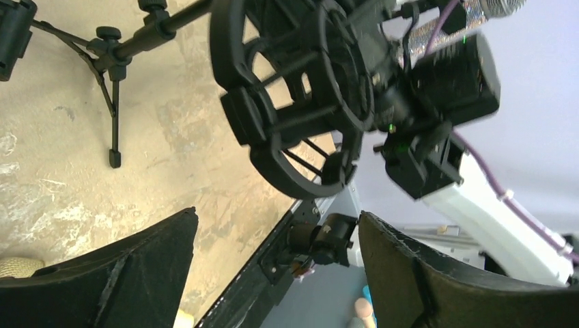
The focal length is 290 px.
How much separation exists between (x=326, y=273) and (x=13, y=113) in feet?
2.10

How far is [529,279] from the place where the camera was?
13.31 inches

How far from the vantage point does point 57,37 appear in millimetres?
307

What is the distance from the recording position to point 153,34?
0.25 metres

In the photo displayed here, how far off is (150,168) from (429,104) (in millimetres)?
339

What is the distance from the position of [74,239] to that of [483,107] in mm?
430

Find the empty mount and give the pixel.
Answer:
(293, 102)

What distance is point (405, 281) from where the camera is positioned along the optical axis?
0.09 meters

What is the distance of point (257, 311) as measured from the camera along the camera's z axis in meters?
0.53

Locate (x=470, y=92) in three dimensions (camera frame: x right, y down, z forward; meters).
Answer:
(0.146, -0.062, 0.242)

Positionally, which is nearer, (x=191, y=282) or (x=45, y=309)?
(x=45, y=309)

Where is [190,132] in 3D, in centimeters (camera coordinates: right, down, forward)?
(-15.3, -5.0, 43.1)

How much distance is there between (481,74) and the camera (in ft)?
0.76

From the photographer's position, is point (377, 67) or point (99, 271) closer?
point (99, 271)

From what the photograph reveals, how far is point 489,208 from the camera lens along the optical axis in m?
0.31

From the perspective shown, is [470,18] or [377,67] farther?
[470,18]

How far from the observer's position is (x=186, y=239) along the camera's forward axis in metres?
0.13

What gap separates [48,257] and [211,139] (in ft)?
0.80
